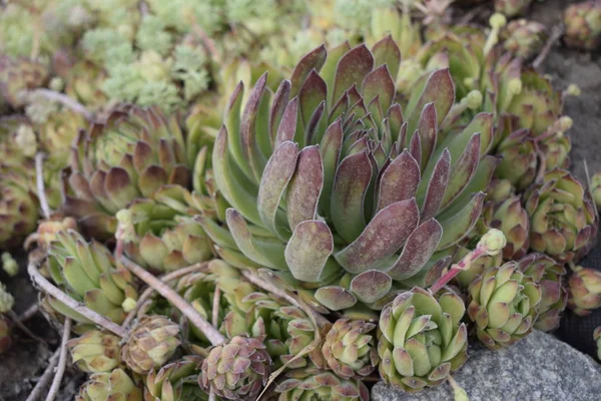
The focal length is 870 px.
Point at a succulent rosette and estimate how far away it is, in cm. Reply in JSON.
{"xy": [348, 178], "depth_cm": 27.3}
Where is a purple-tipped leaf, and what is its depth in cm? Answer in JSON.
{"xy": [251, 128], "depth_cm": 28.9}
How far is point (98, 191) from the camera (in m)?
0.335
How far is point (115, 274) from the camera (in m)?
0.311
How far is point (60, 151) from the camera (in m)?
0.375
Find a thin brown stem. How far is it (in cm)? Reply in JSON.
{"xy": [175, 302], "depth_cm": 30.3}
